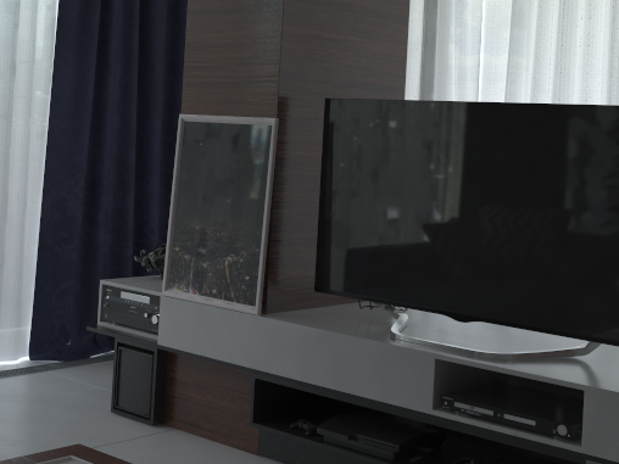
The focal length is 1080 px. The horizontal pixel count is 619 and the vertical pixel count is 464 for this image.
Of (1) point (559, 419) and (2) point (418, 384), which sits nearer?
(1) point (559, 419)

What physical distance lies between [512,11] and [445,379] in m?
2.07

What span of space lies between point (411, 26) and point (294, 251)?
1763mm

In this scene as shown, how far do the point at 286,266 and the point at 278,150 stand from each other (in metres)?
0.43

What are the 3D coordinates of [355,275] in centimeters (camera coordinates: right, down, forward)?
(16, 15, 383)

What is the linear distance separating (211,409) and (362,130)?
119 cm

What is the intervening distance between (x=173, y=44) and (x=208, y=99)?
173 cm

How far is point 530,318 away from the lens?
3405 mm

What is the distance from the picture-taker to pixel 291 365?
376cm

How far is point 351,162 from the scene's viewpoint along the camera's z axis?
12.5ft

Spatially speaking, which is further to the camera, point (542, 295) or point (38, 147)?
point (38, 147)

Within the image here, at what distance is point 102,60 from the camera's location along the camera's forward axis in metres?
5.30

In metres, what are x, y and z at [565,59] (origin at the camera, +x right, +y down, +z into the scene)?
(1.13, -0.76, 4.73)

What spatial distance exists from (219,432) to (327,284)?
694 mm

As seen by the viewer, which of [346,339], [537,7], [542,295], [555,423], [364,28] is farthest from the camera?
[537,7]

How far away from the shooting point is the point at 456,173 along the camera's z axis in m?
3.55

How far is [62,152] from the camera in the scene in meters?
5.17

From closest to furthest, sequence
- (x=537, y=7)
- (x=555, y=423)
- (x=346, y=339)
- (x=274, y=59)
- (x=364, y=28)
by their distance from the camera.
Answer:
(x=555, y=423) < (x=346, y=339) < (x=274, y=59) < (x=364, y=28) < (x=537, y=7)

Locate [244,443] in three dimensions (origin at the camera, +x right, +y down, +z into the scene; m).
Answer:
(-0.24, 0.76, 3.98)

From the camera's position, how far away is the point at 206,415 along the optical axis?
410 centimetres

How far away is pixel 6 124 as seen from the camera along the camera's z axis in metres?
4.88

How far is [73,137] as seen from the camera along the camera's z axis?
519cm

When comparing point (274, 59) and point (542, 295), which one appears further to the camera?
point (274, 59)
